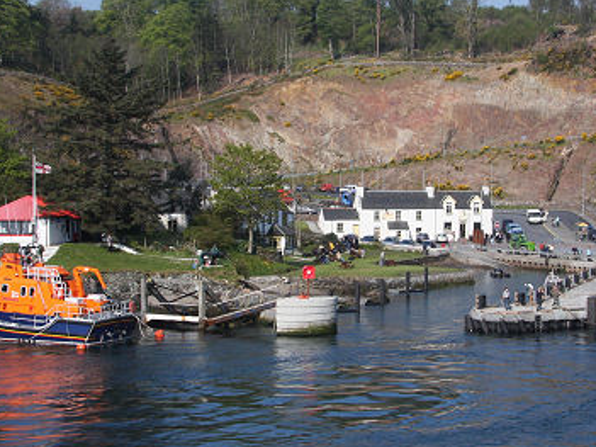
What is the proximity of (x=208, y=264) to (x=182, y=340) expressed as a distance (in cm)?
1532

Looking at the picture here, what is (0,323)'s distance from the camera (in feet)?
139

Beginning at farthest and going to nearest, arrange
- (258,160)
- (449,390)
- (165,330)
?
(258,160)
(165,330)
(449,390)

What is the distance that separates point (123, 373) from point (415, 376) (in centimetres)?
1111

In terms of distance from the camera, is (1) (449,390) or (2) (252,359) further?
(2) (252,359)

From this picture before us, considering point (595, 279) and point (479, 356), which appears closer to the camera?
point (479, 356)

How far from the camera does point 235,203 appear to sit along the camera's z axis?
230 feet

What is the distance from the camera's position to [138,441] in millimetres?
24854

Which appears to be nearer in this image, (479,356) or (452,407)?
(452,407)

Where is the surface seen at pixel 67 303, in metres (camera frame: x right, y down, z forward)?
(-10.66, 3.69, 42.52)

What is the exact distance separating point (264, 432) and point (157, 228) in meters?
38.6

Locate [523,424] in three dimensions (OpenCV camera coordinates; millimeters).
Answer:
(6476, 5747, 25870)

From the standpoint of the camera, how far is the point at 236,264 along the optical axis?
59996 mm

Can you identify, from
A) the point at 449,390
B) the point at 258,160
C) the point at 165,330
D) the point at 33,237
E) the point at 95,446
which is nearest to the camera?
the point at 95,446

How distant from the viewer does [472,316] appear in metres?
43.9

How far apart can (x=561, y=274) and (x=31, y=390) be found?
50.5 meters

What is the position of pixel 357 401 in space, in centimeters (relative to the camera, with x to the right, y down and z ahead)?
(191, 573, 2916)

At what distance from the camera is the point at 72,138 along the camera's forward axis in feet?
211

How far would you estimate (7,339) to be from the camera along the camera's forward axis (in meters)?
42.9

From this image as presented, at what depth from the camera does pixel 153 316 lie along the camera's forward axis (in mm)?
45696

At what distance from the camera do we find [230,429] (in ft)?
84.8

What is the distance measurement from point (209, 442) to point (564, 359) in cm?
1803

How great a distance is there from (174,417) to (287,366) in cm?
918
